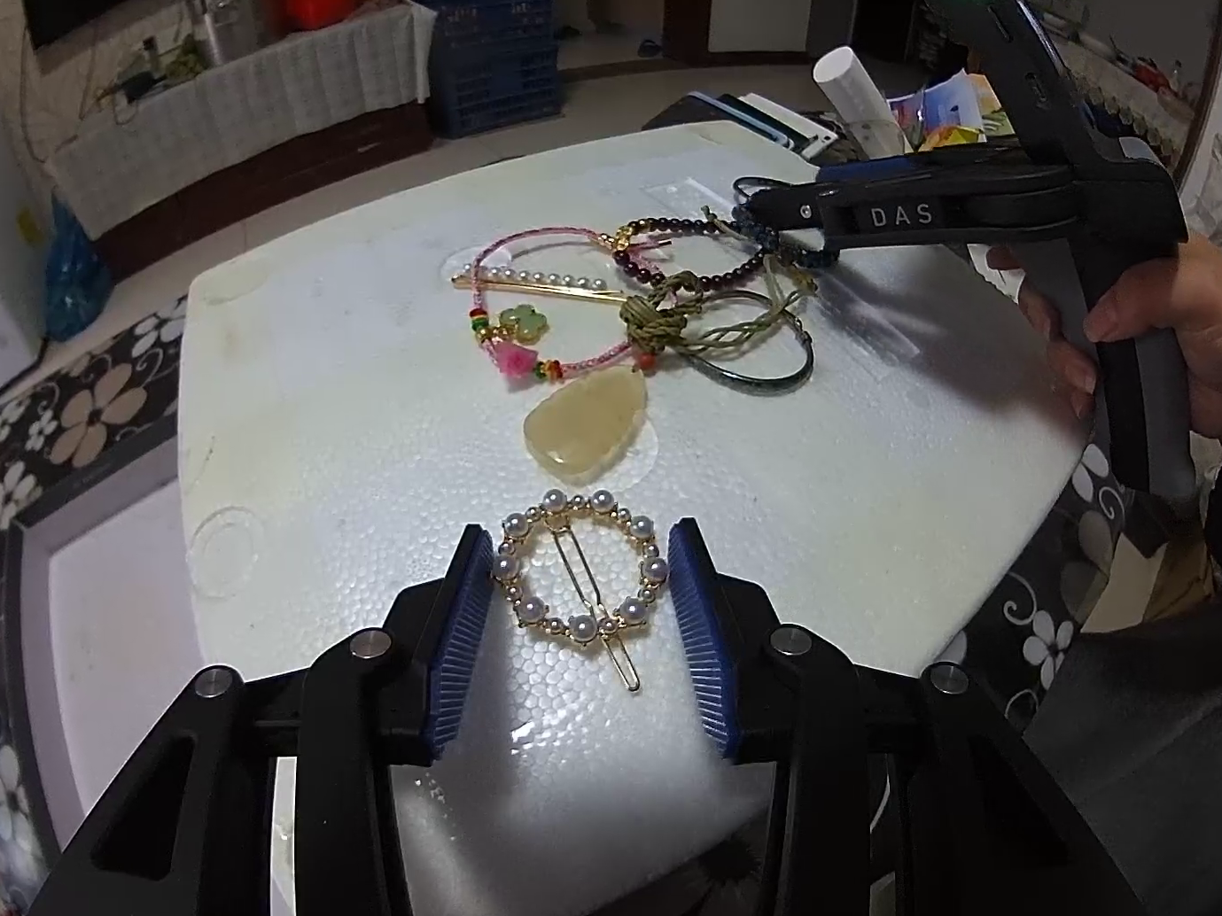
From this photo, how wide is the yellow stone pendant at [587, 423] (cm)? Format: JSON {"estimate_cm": 2.6}
